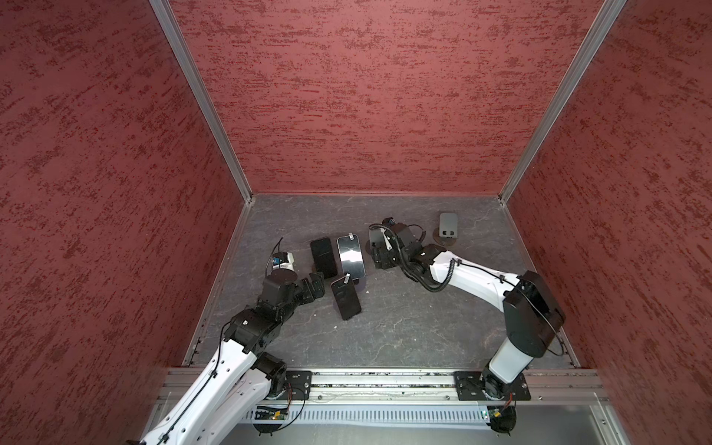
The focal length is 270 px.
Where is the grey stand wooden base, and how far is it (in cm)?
(448, 221), 103.8 cm
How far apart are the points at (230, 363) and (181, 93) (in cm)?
79.6
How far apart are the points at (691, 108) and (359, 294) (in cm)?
93.3
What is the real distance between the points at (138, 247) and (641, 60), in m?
1.322
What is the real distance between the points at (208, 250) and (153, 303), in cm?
28.6
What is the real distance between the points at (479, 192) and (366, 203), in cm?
54.1
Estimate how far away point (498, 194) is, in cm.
126.8
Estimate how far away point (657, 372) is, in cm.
61.9
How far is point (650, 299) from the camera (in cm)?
63.4
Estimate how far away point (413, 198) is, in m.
1.233
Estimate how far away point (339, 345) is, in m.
0.826
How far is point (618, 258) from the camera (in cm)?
71.3
